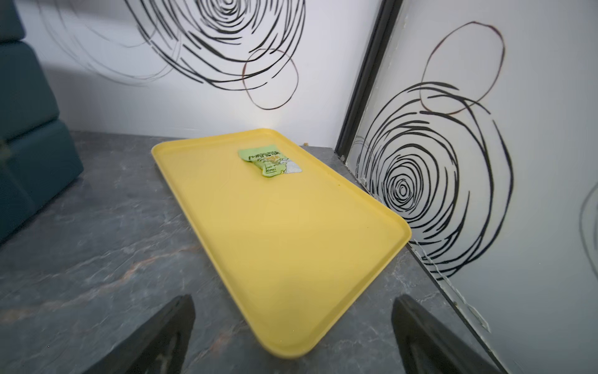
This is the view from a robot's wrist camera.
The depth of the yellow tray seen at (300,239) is 27.5 cm.
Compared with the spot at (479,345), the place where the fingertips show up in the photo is higher.
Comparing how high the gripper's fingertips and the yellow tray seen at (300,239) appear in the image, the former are lower.
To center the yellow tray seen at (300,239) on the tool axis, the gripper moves 0.8 cm right and 9.3 cm down.
